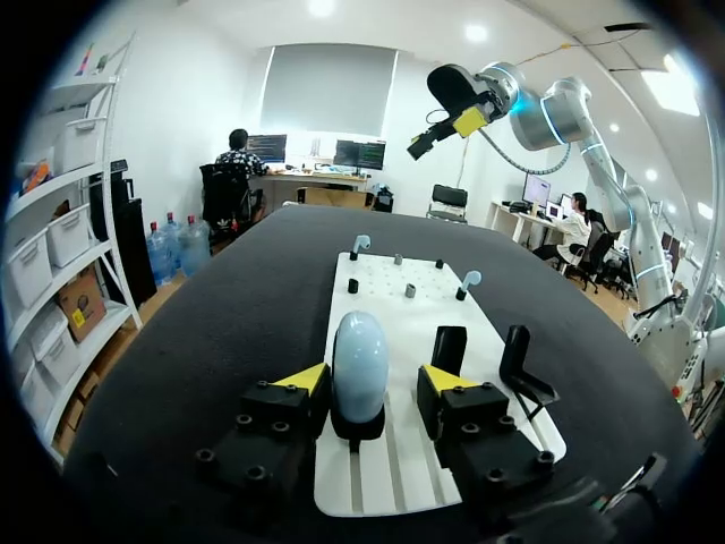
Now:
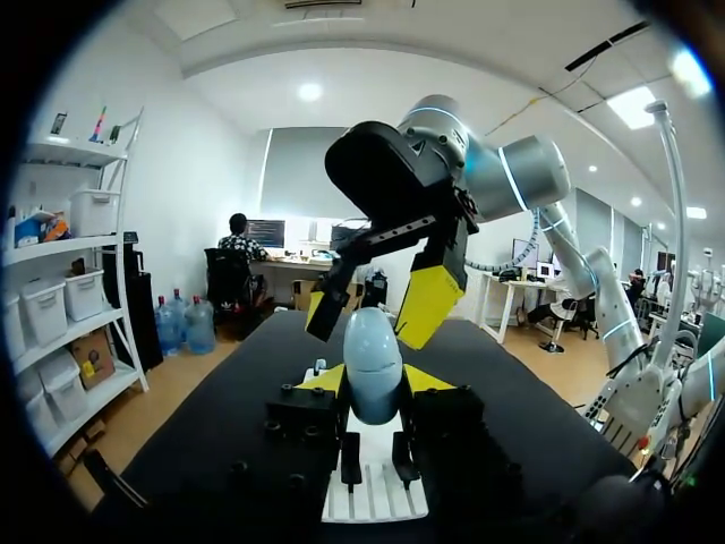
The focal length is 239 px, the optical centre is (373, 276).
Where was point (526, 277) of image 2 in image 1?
[536, 212]
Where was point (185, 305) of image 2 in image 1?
[178, 228]
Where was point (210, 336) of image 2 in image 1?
[205, 257]
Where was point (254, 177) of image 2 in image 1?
[254, 94]
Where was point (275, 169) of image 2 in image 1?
[277, 85]
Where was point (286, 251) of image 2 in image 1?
[287, 165]
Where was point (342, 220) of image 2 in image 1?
[347, 135]
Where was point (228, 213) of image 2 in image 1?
[227, 130]
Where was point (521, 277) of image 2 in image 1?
[532, 211]
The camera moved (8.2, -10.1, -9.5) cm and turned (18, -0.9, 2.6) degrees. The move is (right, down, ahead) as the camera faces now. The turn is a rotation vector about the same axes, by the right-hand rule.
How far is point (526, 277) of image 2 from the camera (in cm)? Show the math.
Match in image 1: (536, 212)
Lens distortion: too large to triangulate
Estimated depth ≈ 234.6 cm
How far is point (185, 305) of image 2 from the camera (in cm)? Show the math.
Match in image 1: (178, 228)
Lens distortion: too large to triangulate
Estimated depth ≈ 156.7 cm
